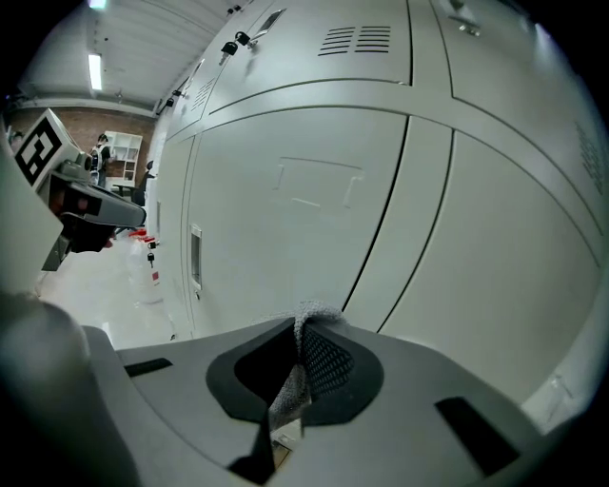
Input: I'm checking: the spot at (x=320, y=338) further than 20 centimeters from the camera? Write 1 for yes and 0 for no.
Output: 0
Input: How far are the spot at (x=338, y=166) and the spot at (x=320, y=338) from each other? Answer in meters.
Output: roughly 0.110 meters
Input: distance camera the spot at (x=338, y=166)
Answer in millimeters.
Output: roughly 90 millimeters
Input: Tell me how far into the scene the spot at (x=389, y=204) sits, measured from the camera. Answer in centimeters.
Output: roughly 7.9 centimeters
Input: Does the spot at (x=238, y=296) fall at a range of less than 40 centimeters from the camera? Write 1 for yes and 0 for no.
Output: 1
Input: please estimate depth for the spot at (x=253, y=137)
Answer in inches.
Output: roughly 4.7 inches
